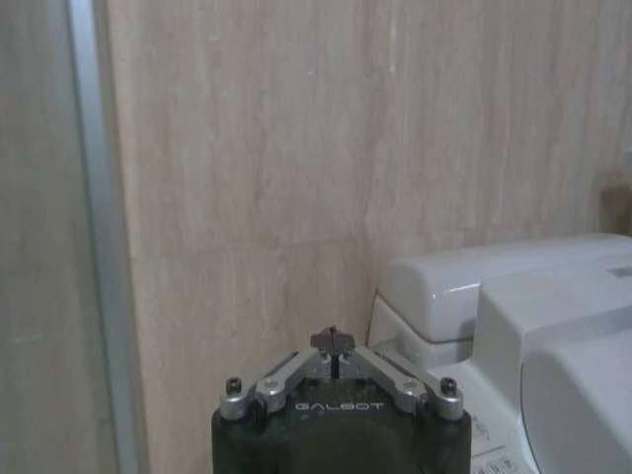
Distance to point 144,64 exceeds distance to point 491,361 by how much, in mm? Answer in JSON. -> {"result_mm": 92}
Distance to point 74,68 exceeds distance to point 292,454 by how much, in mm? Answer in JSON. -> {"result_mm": 282}
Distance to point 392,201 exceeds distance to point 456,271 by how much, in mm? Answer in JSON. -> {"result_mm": 133}
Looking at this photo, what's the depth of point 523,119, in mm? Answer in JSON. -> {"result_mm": 622}
